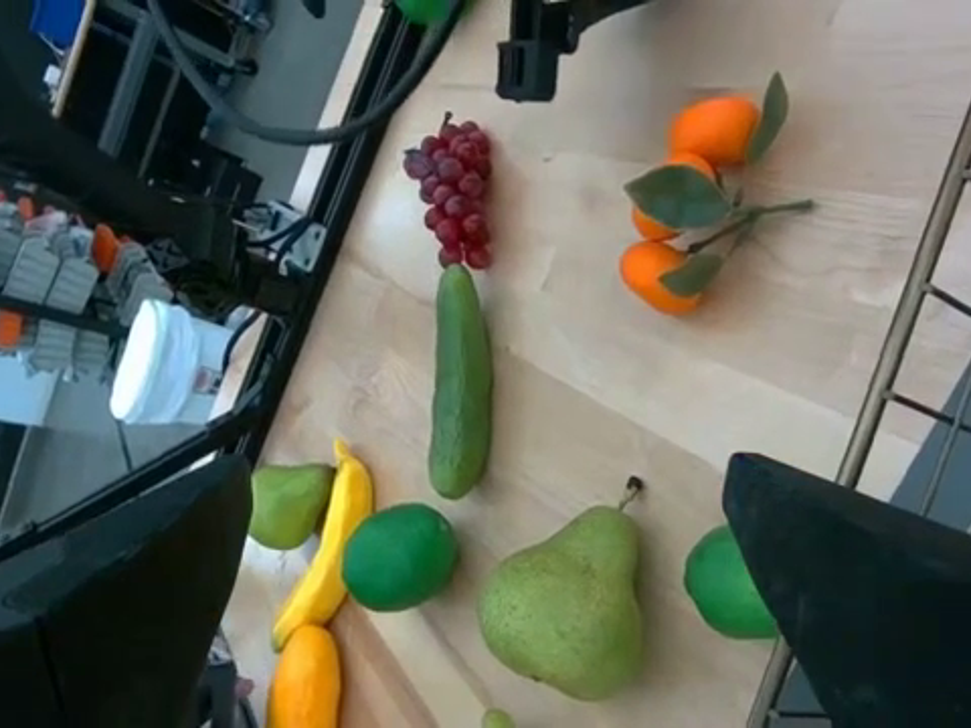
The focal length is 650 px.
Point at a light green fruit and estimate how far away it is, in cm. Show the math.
Location: (557, 597)
Edges: (555, 534), (563, 692)
Size in pixels = √((563 - 555)² + (692 - 534)²) = 158 px
Physical size ≈ 7.1 cm
Distance from the camera = focal length · physical size / size in pixels = 650 · 7.1 / 158 = 29.2 cm
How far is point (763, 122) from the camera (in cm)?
30.7
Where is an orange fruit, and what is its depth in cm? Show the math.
Location: (715, 124)
Edges: (679, 115), (748, 137)
Size in pixels = √((748 - 679)² + (137 - 115)²) = 72 px
Physical size ≈ 3.5 cm
Distance from the camera = focal length · physical size / size in pixels = 650 · 3.5 / 72 = 31.6 cm
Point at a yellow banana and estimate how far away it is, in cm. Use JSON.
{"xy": [314, 599], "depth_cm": 51.3}
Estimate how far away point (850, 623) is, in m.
0.079
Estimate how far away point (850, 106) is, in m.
0.302
